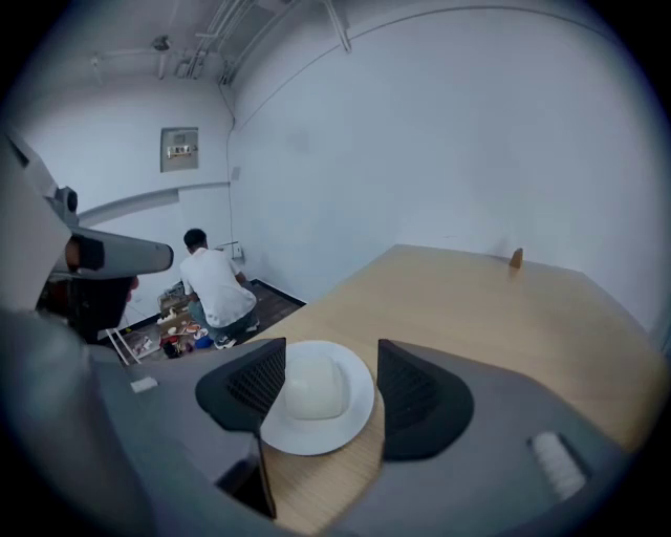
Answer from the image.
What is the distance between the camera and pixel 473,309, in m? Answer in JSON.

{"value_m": 0.274}

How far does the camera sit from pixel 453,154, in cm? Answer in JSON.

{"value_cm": 49.3}

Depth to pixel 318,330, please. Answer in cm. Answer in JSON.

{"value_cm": 28.4}

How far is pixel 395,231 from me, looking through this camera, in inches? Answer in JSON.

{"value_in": 30.4}

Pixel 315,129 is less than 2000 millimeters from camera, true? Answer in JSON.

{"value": true}

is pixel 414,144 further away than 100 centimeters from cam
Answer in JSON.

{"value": false}

